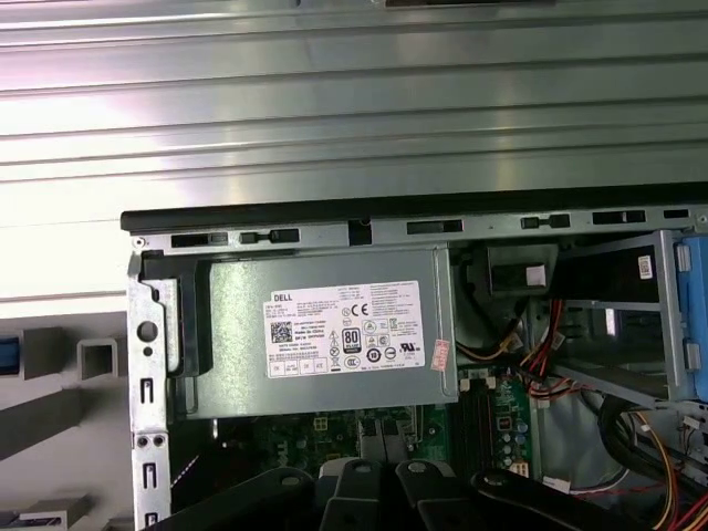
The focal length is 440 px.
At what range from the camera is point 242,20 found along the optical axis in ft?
1.267

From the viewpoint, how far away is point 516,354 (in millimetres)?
346

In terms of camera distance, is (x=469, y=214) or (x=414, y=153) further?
(x=414, y=153)

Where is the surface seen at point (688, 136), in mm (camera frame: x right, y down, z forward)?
(303, -122, 392)

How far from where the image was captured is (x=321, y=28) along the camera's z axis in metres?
0.387

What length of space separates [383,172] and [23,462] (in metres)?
0.385

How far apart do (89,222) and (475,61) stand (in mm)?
368

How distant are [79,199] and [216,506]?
370 millimetres

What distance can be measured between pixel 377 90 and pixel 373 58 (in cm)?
3.0

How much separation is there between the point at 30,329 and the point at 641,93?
552 millimetres

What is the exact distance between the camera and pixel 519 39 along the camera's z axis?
39.2 cm

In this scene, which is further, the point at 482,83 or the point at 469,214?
the point at 482,83

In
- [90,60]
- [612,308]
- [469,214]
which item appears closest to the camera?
[469,214]

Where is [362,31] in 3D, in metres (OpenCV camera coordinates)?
(0.007, -0.215, 0.388)

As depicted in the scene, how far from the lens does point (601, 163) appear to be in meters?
0.389

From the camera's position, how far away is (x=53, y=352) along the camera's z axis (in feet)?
1.156

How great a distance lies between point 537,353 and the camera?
0.322 meters

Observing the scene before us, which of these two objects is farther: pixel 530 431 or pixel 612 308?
pixel 530 431

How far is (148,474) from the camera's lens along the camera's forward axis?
7.68 inches

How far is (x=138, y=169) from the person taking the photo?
377 millimetres

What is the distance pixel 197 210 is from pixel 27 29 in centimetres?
33.1

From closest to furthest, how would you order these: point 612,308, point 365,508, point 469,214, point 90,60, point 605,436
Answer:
1. point 365,508
2. point 469,214
3. point 612,308
4. point 605,436
5. point 90,60

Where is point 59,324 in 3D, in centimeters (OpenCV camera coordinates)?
(-24.9, 4.5, 36.5)
